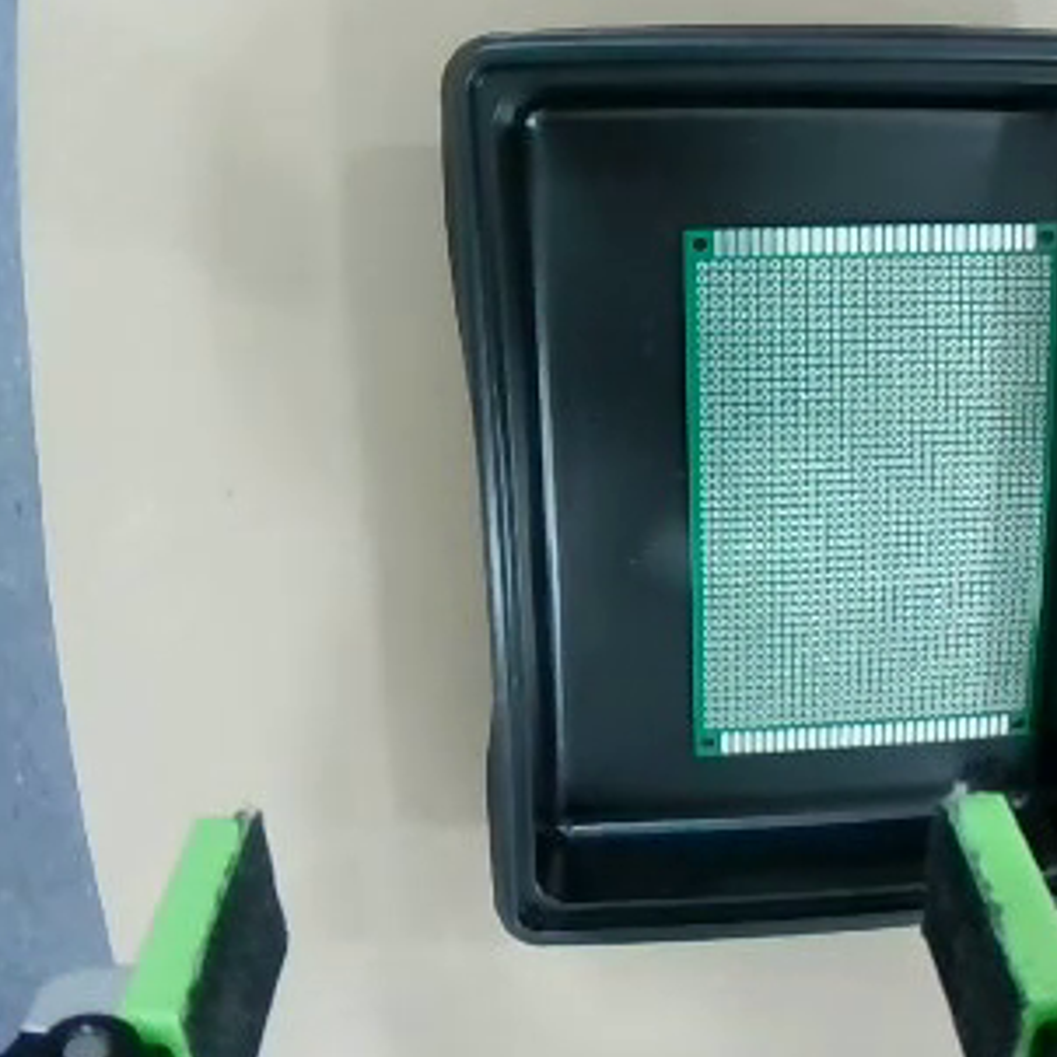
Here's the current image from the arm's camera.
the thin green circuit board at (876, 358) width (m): 0.079
